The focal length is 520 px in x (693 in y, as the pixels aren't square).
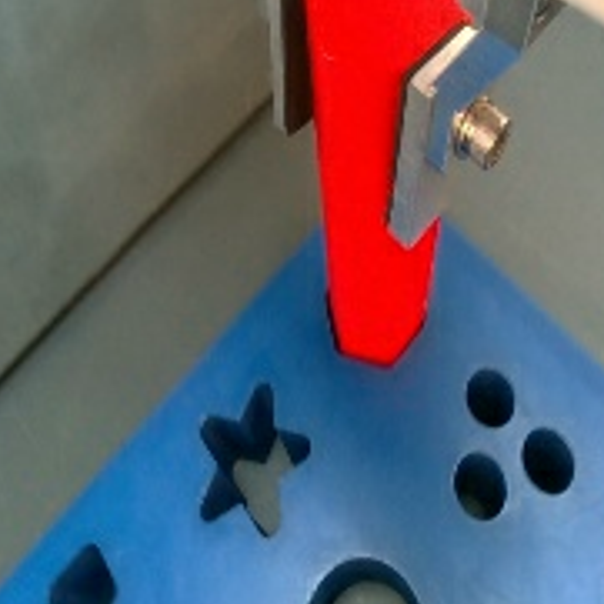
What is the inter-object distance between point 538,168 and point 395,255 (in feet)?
0.597

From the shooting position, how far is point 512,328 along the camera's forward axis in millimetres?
213

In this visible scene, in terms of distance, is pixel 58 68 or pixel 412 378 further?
pixel 58 68

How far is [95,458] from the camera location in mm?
275

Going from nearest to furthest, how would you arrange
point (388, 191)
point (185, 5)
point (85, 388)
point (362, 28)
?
point (362, 28) < point (388, 191) < point (85, 388) < point (185, 5)

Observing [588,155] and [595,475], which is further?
[588,155]

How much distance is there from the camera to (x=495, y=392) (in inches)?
8.51

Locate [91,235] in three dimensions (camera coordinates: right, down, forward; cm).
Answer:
(-12.3, -3.0, 30.9)

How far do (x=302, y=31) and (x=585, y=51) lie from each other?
27.4cm

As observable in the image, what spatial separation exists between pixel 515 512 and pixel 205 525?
0.115 metres

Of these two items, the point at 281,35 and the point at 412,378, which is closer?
the point at 281,35

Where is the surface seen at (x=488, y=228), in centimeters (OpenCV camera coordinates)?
(10.5, -3.1, 28.8)

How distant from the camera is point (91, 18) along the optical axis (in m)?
0.295

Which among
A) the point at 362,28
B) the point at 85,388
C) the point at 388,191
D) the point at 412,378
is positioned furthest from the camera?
the point at 85,388

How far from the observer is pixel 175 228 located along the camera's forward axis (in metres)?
0.323

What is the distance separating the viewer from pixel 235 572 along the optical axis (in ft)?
0.643

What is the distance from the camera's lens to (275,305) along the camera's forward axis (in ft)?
0.772

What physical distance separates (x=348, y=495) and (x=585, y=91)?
250 millimetres

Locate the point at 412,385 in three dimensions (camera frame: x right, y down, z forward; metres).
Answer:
(0.045, 0.025, 0.211)

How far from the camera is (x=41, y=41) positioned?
28.6 cm

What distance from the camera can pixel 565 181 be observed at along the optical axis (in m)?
0.292

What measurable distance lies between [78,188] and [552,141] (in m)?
0.280

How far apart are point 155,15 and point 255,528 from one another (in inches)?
9.19
